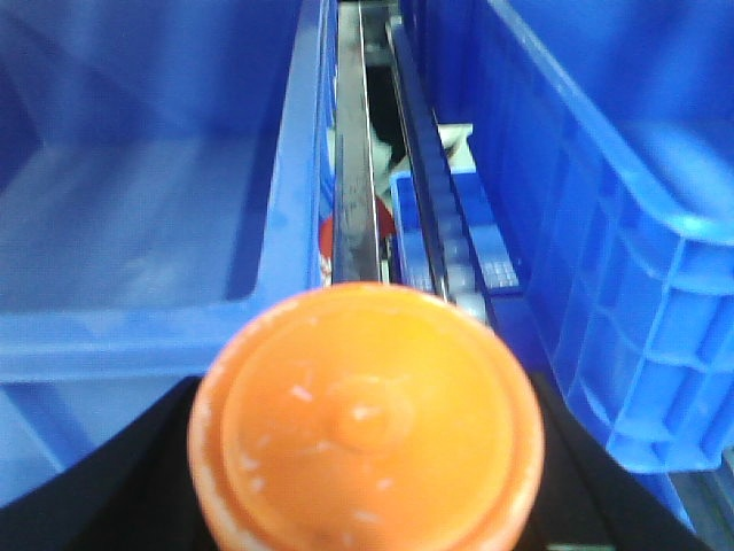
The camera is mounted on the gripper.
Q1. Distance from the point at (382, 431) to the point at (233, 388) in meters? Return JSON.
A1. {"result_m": 0.02}

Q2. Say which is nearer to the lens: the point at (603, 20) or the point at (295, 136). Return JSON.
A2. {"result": "point at (295, 136)"}

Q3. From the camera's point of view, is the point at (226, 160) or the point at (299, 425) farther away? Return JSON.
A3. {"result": "point at (226, 160)"}

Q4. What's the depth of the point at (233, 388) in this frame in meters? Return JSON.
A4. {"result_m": 0.09}

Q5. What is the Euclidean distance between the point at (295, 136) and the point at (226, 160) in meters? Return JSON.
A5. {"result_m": 0.32}

